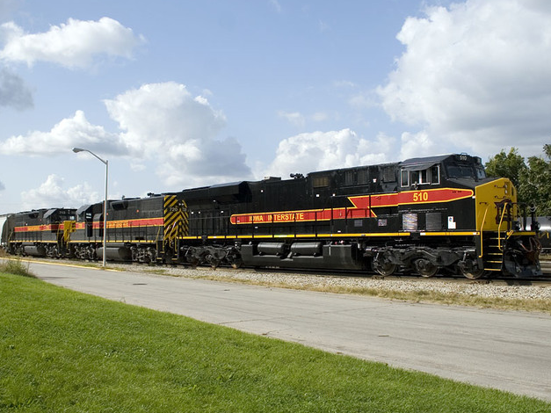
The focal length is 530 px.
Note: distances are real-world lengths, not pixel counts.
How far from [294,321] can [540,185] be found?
44.6 meters

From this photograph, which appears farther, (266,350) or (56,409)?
(266,350)

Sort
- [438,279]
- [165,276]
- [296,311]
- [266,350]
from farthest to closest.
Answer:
[165,276] > [438,279] > [296,311] > [266,350]

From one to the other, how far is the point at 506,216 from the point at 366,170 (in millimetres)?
5145

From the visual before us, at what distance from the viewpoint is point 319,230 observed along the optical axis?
828 inches

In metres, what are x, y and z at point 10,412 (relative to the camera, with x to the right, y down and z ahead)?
(-1.95, 1.51, 3.84)

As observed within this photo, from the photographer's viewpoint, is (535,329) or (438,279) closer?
(535,329)

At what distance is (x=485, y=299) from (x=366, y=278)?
602cm

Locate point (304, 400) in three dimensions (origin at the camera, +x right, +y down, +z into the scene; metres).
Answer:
(0.26, 1.72, 4.68)

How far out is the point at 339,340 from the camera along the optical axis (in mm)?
8546

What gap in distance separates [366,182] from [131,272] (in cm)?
1177

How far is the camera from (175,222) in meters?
27.9

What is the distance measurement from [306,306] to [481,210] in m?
7.26

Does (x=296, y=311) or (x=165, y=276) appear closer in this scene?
(x=296, y=311)

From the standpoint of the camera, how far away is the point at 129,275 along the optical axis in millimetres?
22578

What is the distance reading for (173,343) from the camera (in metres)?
6.43

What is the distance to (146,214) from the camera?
30.2 meters

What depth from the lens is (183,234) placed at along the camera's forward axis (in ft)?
90.3

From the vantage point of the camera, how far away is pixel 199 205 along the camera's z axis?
87.6 feet

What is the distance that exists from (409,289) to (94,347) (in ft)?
37.1

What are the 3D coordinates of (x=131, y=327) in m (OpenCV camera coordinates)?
(-1.96, 1.64, 7.11)

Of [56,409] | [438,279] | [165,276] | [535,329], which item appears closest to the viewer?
[56,409]

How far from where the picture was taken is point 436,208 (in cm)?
1741
